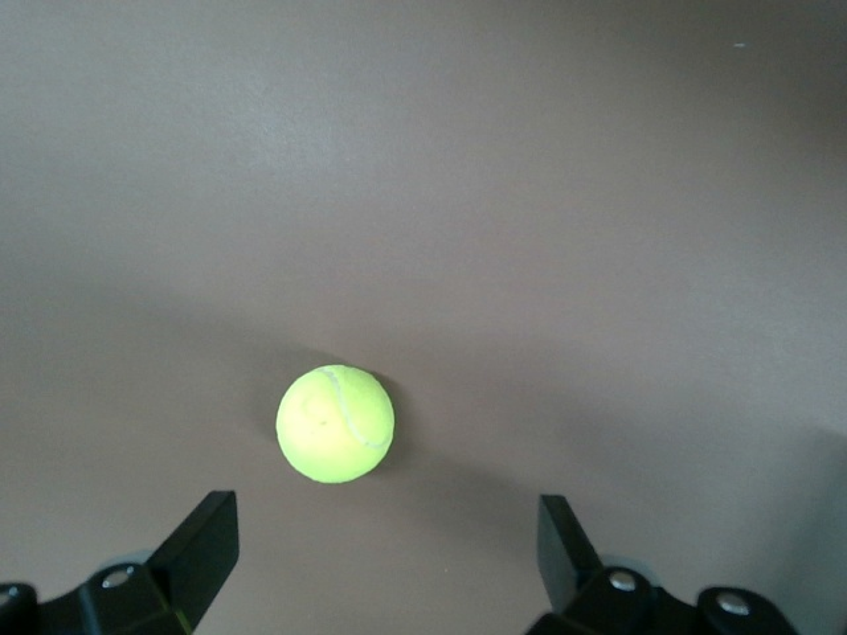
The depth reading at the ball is 25.6 centimeters.
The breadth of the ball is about 6.3 centimeters.
